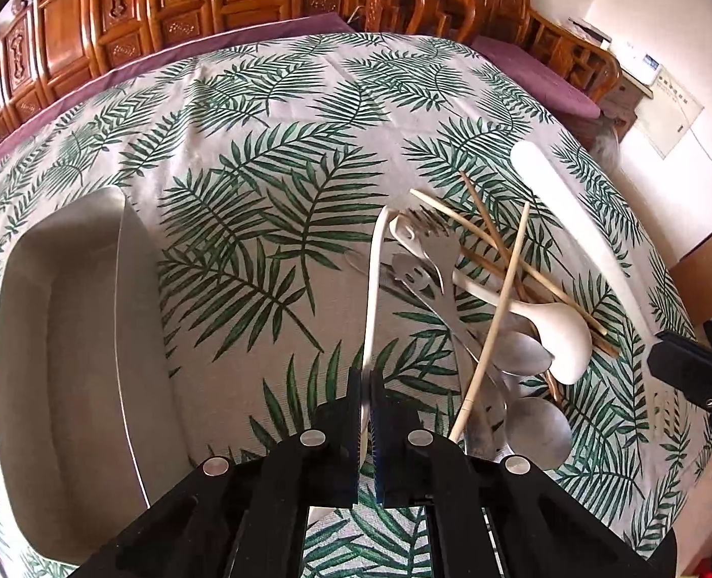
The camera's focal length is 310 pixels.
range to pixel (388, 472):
7cm
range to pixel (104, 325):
15cm
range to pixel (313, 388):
16cm
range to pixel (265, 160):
23cm
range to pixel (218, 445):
14cm
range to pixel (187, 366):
15cm
